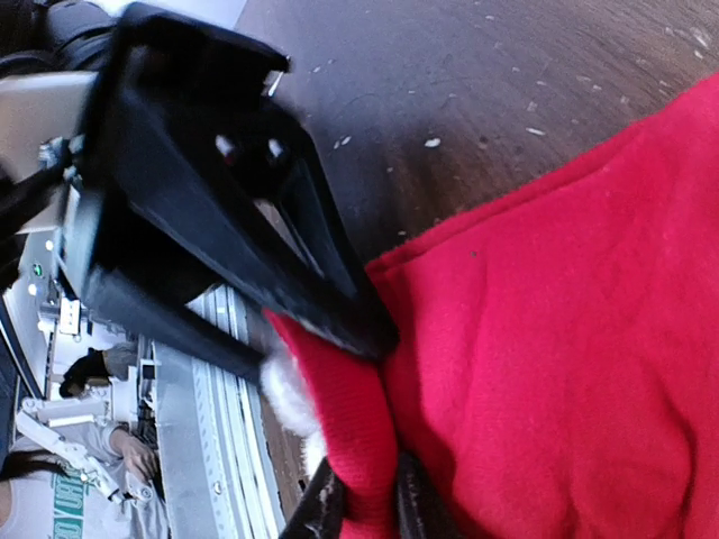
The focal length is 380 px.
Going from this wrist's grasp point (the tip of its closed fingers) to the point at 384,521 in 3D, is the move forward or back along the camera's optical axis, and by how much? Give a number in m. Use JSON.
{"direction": "back", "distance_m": 0.019}

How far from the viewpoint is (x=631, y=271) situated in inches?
2.05

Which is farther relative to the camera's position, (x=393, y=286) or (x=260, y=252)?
(x=393, y=286)

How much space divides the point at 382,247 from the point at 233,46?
77 mm

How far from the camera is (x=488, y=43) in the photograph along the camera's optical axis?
0.287 feet

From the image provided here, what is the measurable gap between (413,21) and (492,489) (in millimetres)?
140

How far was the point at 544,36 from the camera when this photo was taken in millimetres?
73

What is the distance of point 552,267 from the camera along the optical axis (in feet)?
0.21

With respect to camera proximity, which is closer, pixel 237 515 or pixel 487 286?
pixel 487 286

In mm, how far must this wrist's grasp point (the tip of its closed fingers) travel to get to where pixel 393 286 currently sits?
51

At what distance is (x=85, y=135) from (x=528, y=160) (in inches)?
4.47

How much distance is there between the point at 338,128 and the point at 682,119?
12.4cm

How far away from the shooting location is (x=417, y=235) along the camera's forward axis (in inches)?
4.10

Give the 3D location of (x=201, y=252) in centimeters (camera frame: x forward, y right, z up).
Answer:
(8.0, -3.6, 0.3)

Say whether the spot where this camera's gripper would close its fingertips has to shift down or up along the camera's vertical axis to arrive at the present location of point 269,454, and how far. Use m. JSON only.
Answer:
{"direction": "down", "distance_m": 0.040}

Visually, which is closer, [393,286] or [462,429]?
[462,429]

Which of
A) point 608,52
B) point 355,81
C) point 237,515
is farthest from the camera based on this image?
point 237,515

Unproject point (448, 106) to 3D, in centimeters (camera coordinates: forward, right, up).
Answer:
(9.9, 2.4, 4.5)

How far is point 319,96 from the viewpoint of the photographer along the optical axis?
0.17m

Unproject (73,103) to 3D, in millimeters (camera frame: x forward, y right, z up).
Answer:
(86, -89, 50)

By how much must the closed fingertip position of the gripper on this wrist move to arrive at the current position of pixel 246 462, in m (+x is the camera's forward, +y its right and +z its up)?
(0.103, -0.070, -0.059)

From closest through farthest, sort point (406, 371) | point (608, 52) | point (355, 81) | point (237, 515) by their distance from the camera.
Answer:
point (608, 52) → point (406, 371) → point (355, 81) → point (237, 515)

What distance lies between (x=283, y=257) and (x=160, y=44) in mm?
65

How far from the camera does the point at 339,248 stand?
0.331ft

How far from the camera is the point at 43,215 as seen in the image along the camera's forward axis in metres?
0.09

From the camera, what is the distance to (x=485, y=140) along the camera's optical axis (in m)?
0.09

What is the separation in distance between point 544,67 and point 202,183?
81 mm
